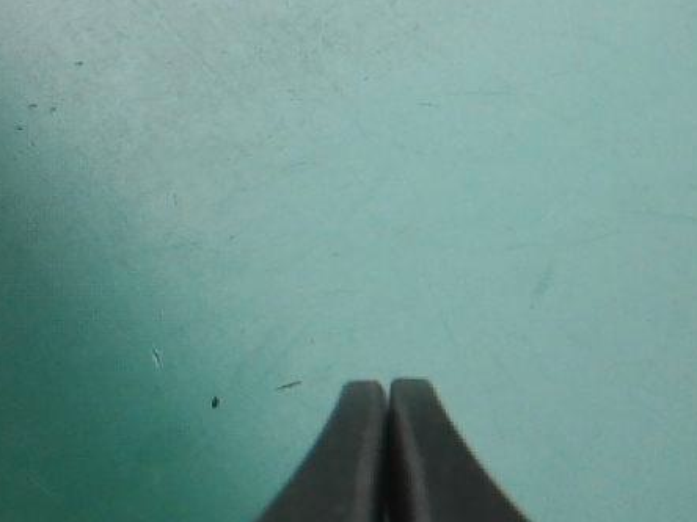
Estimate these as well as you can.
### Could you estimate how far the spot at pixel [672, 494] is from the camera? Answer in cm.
22.9 centimetres

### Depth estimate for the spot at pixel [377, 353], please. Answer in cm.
26.4 centimetres

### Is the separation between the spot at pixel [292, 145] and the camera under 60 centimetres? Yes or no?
yes

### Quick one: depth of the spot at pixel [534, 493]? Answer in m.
0.234 metres

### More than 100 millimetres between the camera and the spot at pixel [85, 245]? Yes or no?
yes

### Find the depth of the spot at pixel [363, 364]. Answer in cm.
26.3 centimetres

